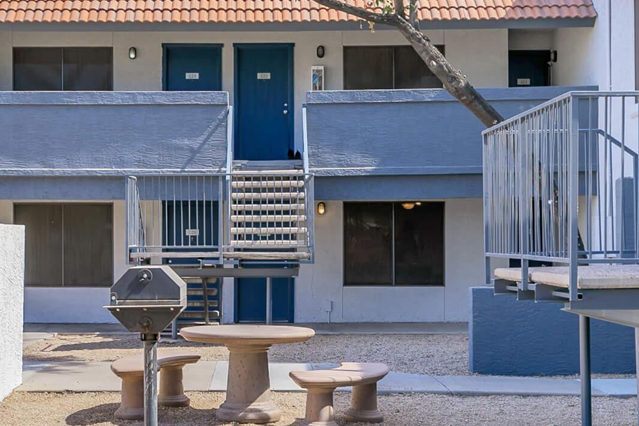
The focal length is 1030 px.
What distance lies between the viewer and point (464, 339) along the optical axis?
50.8ft

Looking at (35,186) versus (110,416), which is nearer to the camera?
(110,416)

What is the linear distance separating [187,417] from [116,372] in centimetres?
84

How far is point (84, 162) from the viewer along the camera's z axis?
54.0 ft

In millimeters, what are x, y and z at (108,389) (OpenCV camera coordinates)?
(-2246, 1879, 10818)

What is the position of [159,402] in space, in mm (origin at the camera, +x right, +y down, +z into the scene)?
(-1512, 1789, 9641)

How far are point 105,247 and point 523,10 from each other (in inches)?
327

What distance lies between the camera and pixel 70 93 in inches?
646

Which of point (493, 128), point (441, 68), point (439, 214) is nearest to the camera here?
point (493, 128)

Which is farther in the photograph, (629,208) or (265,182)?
(265,182)

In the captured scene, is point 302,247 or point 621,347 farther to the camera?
point 302,247

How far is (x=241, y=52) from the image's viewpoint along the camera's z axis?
1920cm

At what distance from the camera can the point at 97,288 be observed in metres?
18.2

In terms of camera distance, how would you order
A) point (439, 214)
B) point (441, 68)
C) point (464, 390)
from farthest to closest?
point (439, 214)
point (441, 68)
point (464, 390)

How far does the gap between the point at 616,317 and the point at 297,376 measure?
2.81 m

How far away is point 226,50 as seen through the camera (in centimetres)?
1914

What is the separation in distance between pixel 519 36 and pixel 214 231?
6943 mm

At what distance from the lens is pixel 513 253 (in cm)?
791

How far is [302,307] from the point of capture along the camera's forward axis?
18.5 metres

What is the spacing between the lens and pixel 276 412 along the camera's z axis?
940 centimetres

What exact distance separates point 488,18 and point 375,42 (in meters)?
2.26

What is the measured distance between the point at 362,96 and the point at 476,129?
1.85 meters

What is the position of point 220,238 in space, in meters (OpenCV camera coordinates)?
(-1.54, 0.40, 15.80)
